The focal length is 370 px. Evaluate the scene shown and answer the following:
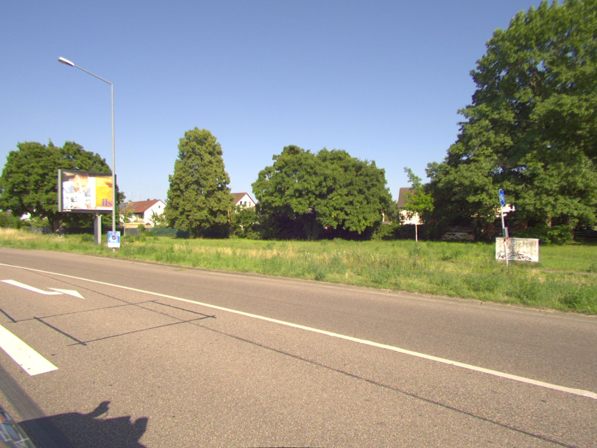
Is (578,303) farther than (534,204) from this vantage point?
No

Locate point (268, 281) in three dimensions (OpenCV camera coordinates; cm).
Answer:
(-90, 167, 1115)

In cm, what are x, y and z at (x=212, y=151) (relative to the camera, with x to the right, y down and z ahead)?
(-1203, -987, 5174)

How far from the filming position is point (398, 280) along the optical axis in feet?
31.0

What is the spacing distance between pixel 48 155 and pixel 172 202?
2251 centimetres

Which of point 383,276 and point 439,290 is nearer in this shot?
point 439,290

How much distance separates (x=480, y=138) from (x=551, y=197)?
28.7 ft

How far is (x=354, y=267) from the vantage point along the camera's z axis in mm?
13340

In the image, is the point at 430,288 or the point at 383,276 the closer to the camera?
the point at 430,288

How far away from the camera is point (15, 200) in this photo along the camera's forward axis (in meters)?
53.4

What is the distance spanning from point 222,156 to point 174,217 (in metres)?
10.9

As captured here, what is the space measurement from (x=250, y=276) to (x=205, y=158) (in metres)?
40.0

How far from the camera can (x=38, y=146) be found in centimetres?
5948

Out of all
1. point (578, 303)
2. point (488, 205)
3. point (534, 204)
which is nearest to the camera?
point (578, 303)

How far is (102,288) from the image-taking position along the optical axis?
9.23 metres

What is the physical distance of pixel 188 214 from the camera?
47.8 meters

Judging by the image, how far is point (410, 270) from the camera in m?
11.4

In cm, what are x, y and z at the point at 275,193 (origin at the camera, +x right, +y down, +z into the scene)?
(-252, -321, 4017)

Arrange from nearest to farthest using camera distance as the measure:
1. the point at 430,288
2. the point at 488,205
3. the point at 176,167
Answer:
the point at 430,288, the point at 488,205, the point at 176,167

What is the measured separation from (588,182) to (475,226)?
18082 millimetres

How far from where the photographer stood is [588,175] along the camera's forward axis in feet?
90.2

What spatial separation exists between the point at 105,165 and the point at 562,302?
218ft

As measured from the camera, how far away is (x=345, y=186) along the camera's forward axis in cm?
3847
